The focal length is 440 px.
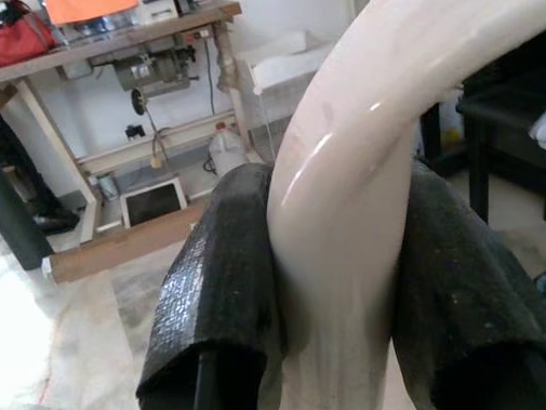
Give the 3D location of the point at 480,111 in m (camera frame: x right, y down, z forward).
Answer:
(0.448, -0.201, 0.935)

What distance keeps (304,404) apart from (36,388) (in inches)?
51.54

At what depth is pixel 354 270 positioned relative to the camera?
0.214 ft

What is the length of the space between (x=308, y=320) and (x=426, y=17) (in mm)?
63

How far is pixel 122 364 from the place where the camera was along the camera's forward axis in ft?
3.80

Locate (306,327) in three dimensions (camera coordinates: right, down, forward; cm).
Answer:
(0.6, 2.0, 7.4)

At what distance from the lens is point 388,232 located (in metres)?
0.06

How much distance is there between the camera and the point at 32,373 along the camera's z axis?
1.20m

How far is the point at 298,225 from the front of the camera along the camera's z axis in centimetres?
6.2

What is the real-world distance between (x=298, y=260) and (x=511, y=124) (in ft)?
3.10

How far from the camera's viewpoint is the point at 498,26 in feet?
0.26

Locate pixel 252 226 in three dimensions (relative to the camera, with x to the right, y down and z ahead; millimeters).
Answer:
(-3, 3, 69)

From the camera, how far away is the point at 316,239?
0.203 ft

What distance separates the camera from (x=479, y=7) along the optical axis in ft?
0.27

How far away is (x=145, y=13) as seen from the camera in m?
1.42
